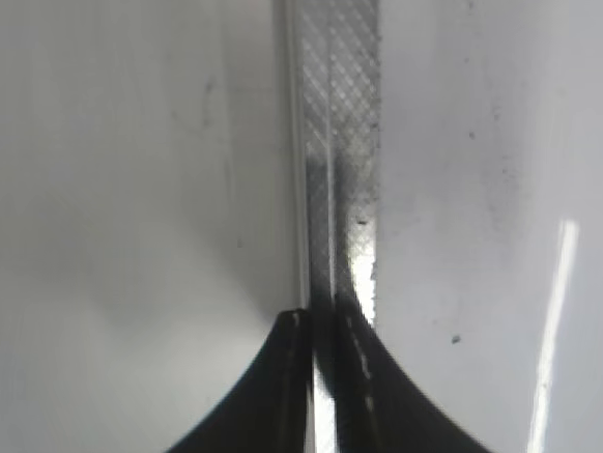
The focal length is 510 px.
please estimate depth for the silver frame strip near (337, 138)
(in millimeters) Approximately 104 mm
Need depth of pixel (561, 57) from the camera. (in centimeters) Approximately 10.7 cm
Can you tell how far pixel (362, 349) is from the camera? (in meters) Approximately 0.097 m
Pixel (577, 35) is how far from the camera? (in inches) Approximately 4.2 in
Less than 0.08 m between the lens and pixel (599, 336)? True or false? False
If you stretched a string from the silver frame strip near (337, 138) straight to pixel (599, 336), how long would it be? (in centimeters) Approximately 9.0 cm
